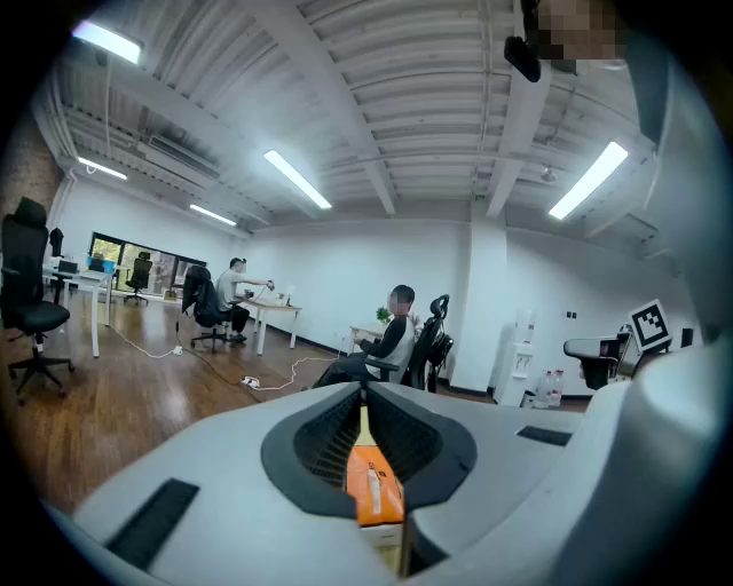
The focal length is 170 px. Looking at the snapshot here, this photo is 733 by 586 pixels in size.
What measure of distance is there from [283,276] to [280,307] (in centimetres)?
159.3

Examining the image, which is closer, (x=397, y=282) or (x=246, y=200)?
(x=397, y=282)

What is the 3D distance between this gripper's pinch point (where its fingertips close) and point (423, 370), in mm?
1363

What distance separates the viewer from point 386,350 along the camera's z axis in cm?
120.4

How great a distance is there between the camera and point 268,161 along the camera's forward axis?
2.18 meters

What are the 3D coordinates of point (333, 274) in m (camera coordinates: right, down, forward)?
(-0.603, -0.348, 3.299)

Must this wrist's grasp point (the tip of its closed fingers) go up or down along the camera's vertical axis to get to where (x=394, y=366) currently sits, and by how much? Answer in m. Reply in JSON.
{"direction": "down", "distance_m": 0.440}

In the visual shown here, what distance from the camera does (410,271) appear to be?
277.6cm

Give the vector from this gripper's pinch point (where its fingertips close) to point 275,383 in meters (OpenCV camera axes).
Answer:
(-0.968, 0.933, 1.505)

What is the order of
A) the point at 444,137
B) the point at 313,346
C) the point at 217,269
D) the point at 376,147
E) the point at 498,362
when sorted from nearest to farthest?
the point at 444,137 → the point at 376,147 → the point at 498,362 → the point at 313,346 → the point at 217,269

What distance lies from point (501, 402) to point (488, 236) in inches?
91.75

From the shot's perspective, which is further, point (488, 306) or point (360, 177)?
point (360, 177)

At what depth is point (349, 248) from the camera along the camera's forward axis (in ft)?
10.63

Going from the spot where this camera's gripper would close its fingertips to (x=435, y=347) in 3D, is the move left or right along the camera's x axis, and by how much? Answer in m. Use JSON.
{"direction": "right", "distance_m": 0.539}

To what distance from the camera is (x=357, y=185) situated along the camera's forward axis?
2.68 m

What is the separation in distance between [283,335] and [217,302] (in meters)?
1.89

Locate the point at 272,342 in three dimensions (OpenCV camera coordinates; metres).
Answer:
(-1.687, 0.921, 2.867)

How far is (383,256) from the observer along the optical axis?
2.98 m

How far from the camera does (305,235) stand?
3.70 meters

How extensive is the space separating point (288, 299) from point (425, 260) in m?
2.43

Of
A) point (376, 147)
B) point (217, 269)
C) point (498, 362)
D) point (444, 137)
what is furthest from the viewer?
point (217, 269)

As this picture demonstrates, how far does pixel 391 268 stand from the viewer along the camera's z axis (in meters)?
2.90

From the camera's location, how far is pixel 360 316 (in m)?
3.01

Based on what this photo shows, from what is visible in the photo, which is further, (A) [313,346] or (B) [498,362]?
(A) [313,346]

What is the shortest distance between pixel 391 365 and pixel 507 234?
2.77 metres

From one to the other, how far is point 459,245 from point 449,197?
32.49 inches

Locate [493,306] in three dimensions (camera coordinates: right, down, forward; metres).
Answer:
(1.780, 0.196, 2.101)
